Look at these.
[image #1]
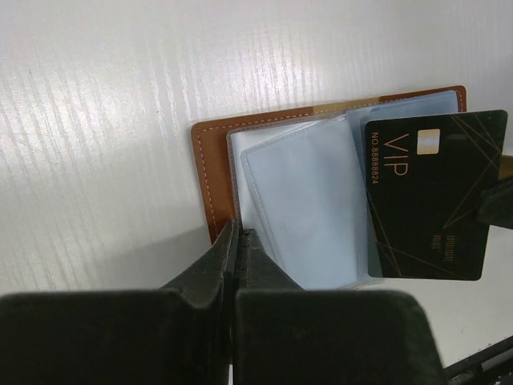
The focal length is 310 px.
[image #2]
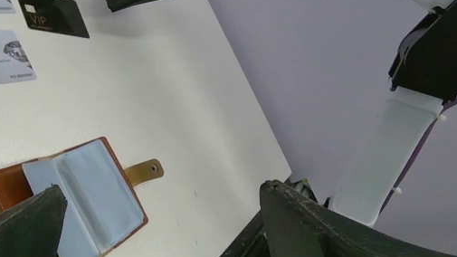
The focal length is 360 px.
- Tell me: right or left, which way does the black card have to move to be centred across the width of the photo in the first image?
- Left
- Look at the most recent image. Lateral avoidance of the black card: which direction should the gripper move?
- Right
